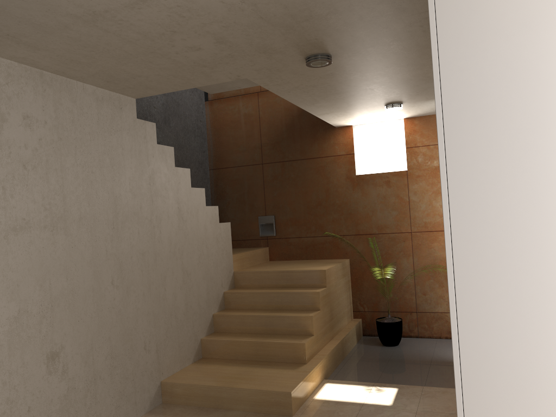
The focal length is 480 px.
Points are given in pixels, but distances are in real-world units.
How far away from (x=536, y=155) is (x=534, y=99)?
0.17 meters

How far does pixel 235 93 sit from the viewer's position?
6.47 meters

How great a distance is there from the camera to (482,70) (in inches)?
61.3

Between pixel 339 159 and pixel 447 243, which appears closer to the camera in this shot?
pixel 447 243

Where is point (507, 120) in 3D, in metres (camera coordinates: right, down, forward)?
(0.73, -0.28, 1.53)

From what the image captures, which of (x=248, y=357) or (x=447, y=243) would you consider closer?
(x=447, y=243)

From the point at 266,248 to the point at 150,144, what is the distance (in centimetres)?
253

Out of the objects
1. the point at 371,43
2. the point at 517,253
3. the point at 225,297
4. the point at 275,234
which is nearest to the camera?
the point at 517,253

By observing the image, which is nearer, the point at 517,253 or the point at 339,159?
the point at 517,253

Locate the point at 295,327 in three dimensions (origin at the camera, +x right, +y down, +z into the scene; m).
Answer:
(0.16, 1.10, 4.48)

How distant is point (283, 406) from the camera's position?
356 centimetres

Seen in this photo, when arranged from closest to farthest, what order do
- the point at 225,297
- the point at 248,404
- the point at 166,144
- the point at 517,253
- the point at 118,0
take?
the point at 517,253, the point at 118,0, the point at 248,404, the point at 225,297, the point at 166,144

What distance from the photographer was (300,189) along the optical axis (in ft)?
19.8

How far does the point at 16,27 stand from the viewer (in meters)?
2.40

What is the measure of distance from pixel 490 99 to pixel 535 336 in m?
0.76

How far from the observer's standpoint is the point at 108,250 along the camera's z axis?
3.50 meters

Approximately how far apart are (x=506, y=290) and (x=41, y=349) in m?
2.63

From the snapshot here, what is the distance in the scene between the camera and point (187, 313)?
438cm

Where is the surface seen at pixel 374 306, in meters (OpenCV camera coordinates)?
(1.14, 1.16, 5.70)

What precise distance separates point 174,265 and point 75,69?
1.85 m

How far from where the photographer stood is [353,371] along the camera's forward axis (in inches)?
178

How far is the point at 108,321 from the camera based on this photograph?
11.3ft

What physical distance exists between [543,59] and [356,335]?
4411mm
